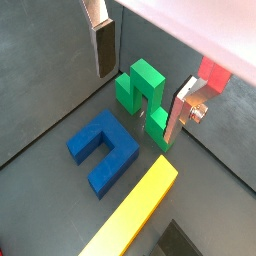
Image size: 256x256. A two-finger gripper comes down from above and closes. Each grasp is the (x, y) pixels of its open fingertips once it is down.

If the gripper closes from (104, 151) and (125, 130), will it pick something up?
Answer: Yes

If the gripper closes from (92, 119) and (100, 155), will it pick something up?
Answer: Yes

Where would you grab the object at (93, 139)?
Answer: [[102, 152], [123, 124]]

